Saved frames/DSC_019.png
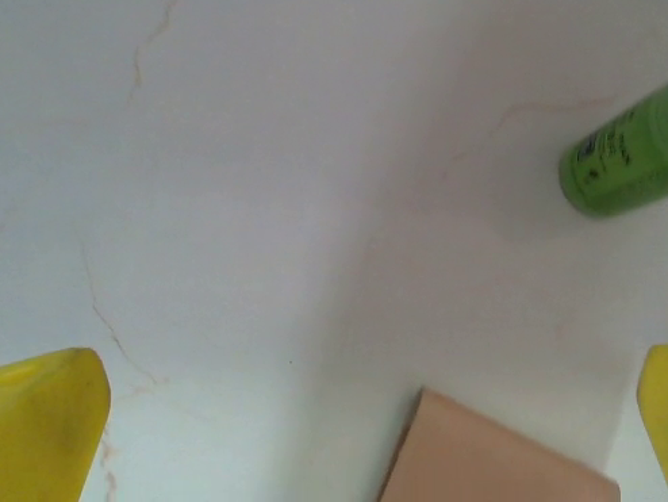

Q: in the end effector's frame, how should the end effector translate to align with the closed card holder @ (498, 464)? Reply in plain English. In the wrist camera view, aligning the jaws with the closed card holder @ (498, 464) takes a move of 60 millimetres to the right and 153 millimetres down.
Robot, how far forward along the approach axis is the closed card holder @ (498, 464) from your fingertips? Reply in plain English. Measured along the approach axis, the fingertips are short of the closed card holder @ (498, 464) by 93 millimetres.
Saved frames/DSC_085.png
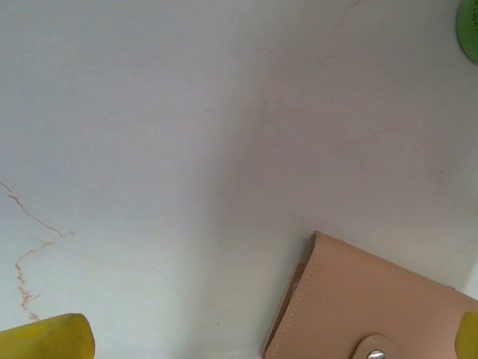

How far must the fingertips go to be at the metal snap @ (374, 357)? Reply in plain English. The gap between the jaw tips and the metal snap @ (374, 357) is about 116 millimetres.
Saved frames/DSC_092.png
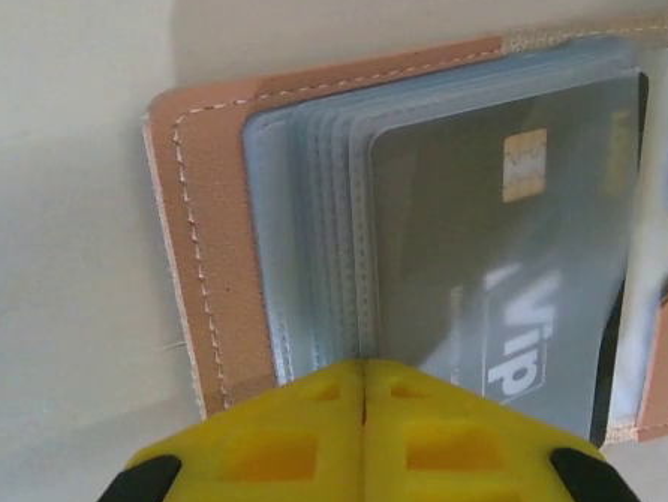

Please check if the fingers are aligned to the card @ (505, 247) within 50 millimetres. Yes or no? Yes
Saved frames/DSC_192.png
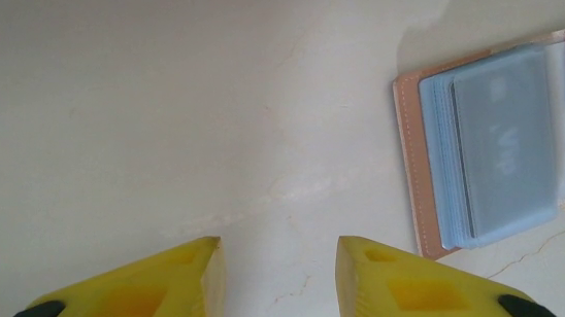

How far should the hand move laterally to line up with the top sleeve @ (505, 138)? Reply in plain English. Measured left/right from the fingertips, the top sleeve @ (505, 138) sits 115 millimetres to the right.
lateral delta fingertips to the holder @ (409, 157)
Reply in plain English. The horizontal offset in the image from the tool tip to the holder @ (409, 157) is 66 millimetres to the right.
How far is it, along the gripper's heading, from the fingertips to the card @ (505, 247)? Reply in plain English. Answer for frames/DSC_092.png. The gripper's remaining advance to be level with the card @ (505, 247) is 11 millimetres.
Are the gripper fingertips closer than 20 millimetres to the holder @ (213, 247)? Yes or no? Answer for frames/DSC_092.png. No
